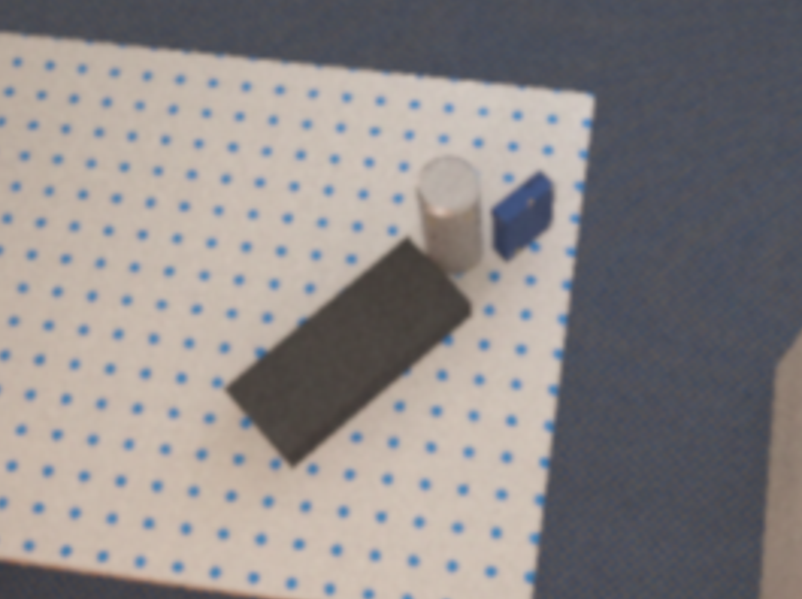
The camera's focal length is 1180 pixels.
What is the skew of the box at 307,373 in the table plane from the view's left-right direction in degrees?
Approximately 41 deg.
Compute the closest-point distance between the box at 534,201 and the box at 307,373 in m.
Approximately 0.06 m.
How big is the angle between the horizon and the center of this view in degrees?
Approximately 69 deg.
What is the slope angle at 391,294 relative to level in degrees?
Approximately 0 deg.
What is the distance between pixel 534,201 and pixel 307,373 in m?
Approximately 0.24 m.
